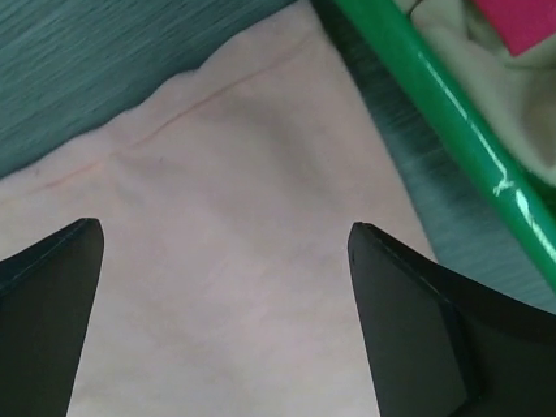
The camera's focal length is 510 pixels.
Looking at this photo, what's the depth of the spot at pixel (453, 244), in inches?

8.8 inches from the camera.

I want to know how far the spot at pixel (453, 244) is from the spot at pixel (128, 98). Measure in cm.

roughly 15.2 centimetres

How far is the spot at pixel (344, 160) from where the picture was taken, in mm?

About 215 millimetres.

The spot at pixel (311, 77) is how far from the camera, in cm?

Estimated at 20.6 centimetres.

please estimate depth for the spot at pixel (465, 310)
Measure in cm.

Roughly 8.9 centimetres from the viewpoint.

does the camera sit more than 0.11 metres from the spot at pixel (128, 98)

Yes.

